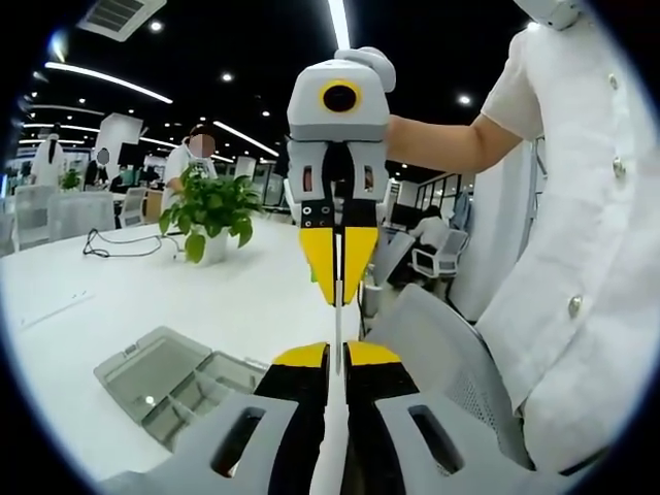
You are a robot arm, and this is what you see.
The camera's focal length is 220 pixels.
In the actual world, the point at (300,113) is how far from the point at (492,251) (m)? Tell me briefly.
I'd say 2.35 meters.
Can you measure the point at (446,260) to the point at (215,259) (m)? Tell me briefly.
The distance is about 2.35 meters.
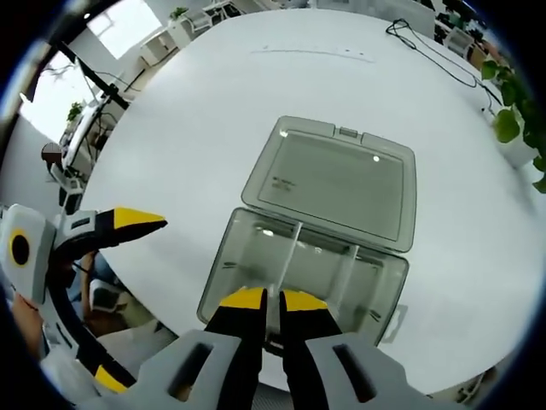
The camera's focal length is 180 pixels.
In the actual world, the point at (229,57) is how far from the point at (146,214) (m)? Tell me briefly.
I'd say 0.44 meters.
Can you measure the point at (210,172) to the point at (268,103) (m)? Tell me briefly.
The distance is about 0.14 meters.
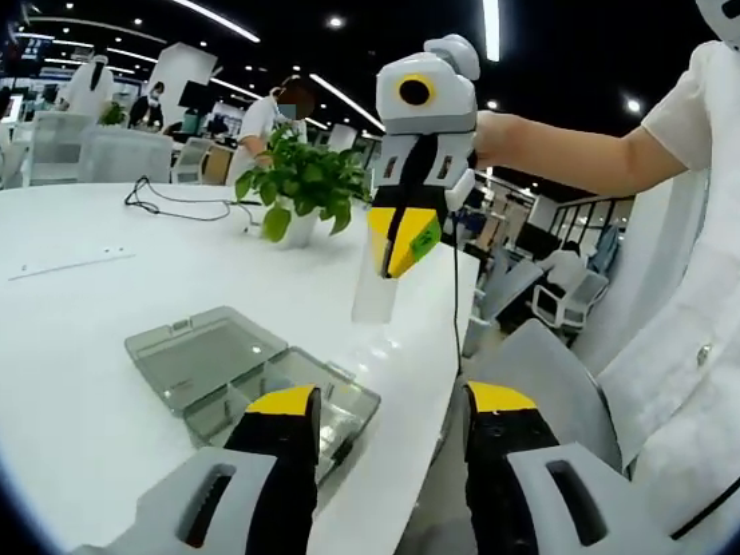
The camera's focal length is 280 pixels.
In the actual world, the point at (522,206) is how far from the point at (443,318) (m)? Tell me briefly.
I'd say 5.78 meters.
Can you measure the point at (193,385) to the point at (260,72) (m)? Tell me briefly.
The distance is about 6.15 meters.
